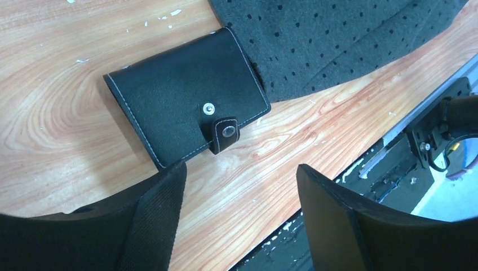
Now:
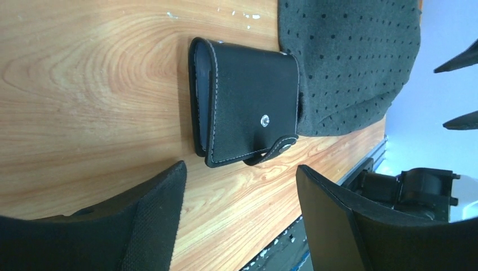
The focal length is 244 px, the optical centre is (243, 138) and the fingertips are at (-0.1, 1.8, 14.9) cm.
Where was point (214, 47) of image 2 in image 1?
[115, 79]
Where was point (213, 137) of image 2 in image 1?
[151, 148]
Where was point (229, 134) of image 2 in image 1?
[168, 139]
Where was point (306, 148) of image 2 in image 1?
[314, 106]
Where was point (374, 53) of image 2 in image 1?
out of view
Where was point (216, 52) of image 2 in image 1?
[118, 83]
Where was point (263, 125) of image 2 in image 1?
[208, 113]
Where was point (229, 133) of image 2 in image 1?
[167, 139]
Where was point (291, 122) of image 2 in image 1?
[251, 96]
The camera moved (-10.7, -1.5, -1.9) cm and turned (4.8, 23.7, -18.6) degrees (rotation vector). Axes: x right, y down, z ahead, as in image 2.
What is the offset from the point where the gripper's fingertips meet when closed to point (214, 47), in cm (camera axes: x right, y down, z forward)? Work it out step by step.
In image 1: (115, 79)
Lens distortion: small
With the camera's turn undone = (115, 79) rotated by (-4.8, -23.7, 18.6) degrees = (-15, 12)
Parallax in x = -15 - 214 = -229 px
Pixels from centre = -15 - 243 = -258 px
Depth = (focal length * move right - pixels from centre * move ahead) / parallax = (244 * (-10.7) - (-258) * (-1.9)) / (-229) = (-2610.8 - 490.2) / (-229) = -3101 / (-229) = 13.5 cm
Right of the camera = (x - centre x) * depth / focal length = (214 - 243) * 13.5 / 244 = -1.6 cm
Down from the camera = (y - centre y) * depth / focal length = (47 - 138) * 13.5 / 244 = -5.0 cm
From the fingertips = (right, down, depth) - fingertips = (-1.6, -5.0, 13.5) - (-0.1, 1.8, 14.9) = (-1.5, -6.8, -1.4) cm
If I closed now, would that point be between the fingertips? no
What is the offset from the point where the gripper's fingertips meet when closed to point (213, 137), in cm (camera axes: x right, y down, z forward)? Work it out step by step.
In image 1: (151, 148)
Lens distortion: small
With the camera's turn undone = (151, 148) rotated by (-4.8, -23.7, 18.6) degrees = (5, 116)
Parallax in x = 5 - 213 = -208 px
Pixels from centre = 5 - 243 = -238 px
Depth = (focal length * move right - pixels from centre * move ahead) / parallax = (244 * (-10.7) - (-238) * (-1.9)) / (-208) = (-2610.8 - 452.2) / (-208) = -3063 / (-208) = 14.7 cm
Right of the camera = (x - centre x) * depth / focal length = (213 - 243) * 14.7 / 244 = -1.8 cm
Down from the camera = (y - centre y) * depth / focal length = (137 - 138) * 14.7 / 244 = -0.1 cm
From the fingertips = (right, down, depth) - fingertips = (-1.8, -0.1, 14.7) - (-0.1, 1.8, 14.9) = (-1.7, -1.9, -0.2) cm
If I closed now, would that point be between the fingertips? maybe
